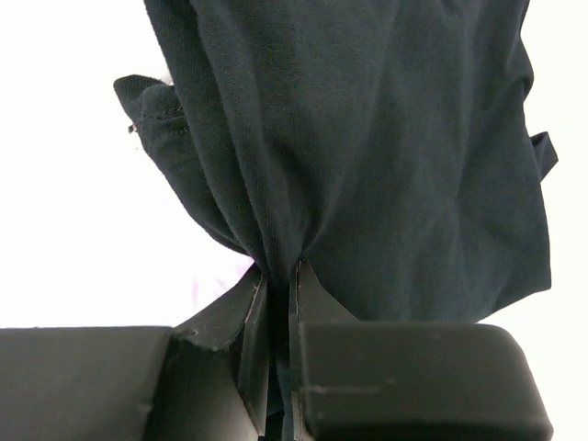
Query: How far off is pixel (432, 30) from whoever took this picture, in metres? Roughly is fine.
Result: Looks like 0.17 m.
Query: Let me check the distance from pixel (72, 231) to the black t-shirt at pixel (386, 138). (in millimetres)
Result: Straight line: 418 mm.
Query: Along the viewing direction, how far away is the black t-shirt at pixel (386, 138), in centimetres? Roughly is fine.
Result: Estimated at 15 cm.
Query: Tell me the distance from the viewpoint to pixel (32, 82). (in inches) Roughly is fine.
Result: Around 14 in.
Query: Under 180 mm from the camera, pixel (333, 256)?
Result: Yes.
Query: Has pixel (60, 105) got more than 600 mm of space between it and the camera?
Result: No.
